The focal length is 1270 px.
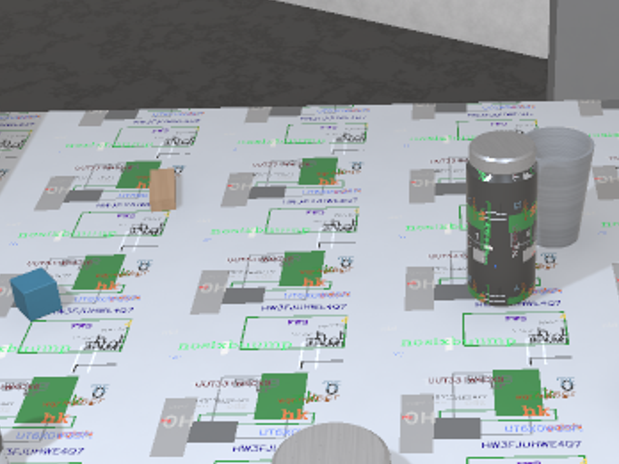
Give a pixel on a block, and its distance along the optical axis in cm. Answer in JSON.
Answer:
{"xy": [36, 294], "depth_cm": 112.7}

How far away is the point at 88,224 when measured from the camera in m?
1.276

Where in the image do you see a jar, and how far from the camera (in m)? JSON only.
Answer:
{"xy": [502, 217], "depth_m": 1.046}

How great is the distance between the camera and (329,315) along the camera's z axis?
3.634 ft

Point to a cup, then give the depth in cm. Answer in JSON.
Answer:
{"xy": [561, 184], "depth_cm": 113.0}

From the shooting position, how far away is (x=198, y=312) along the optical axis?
1.128 m

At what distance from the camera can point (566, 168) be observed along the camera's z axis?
1120 mm

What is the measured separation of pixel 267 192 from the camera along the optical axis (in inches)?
51.40
